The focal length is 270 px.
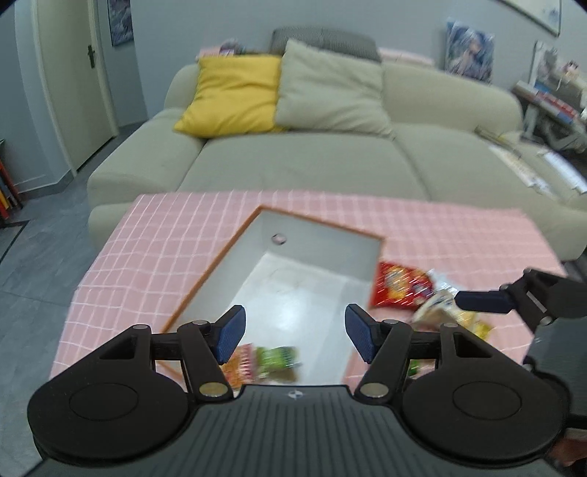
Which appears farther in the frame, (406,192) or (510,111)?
(510,111)

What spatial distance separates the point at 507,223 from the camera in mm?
593

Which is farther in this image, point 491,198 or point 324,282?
point 491,198

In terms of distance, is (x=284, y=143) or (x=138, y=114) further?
(x=138, y=114)

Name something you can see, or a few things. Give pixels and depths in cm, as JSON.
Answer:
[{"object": "yellow cushion", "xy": [231, 95], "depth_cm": 89.2}, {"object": "beige sofa", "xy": [311, 161], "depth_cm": 76.7}, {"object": "red snack bag", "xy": [400, 286], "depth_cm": 43.8}, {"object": "beige cushion", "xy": [330, 88], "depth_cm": 88.2}]

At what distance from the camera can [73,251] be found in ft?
3.58

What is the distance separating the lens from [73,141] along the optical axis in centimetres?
163.5

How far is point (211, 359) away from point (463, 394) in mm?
71

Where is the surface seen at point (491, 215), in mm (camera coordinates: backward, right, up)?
(-612, 544, 86)

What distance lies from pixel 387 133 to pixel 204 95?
718 millimetres

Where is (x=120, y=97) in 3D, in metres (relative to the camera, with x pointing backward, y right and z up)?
(-2.009, -1.738, 1.476)

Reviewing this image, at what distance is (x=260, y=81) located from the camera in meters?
0.91

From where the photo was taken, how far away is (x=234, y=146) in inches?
33.95

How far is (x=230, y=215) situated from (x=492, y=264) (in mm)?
605

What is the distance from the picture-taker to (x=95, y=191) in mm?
669

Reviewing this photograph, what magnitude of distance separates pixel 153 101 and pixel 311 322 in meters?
1.50

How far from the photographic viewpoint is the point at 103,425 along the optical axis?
0.129ft

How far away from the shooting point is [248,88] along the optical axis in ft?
2.98
